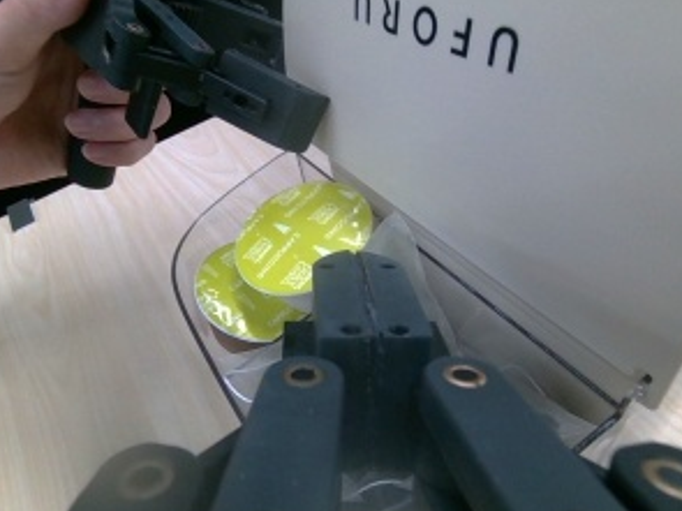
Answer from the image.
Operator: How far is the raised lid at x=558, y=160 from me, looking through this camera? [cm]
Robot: The camera is 11.1 centimetres from the raised lid at x=558, y=160.
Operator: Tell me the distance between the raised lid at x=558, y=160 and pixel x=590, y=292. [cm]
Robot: Roughly 3.0 centimetres in a straight line.
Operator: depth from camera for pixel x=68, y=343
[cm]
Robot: Maybe 32.6 centimetres.
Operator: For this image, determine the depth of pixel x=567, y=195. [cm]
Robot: Depth: 11.2 centimetres.
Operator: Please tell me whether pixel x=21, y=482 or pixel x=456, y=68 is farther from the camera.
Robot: Probably pixel x=21, y=482.
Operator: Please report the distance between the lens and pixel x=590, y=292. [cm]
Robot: Roughly 11.6 centimetres.
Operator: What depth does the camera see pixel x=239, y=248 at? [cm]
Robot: It's 19.2 centimetres away.
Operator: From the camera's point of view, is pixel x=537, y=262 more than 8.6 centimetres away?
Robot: Yep.
